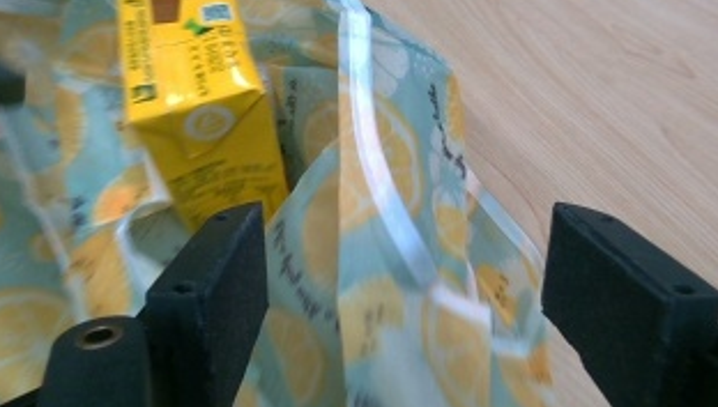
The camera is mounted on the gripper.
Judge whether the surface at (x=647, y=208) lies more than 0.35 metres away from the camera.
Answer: nope
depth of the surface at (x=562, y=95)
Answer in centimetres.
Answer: 29.0 centimetres
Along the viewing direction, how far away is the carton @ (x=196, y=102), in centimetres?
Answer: 14.5 centimetres
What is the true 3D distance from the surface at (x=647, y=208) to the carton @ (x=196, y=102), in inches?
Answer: 8.6 inches
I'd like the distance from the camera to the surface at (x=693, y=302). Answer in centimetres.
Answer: 6.6 centimetres
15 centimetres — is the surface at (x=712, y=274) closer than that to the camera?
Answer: nope
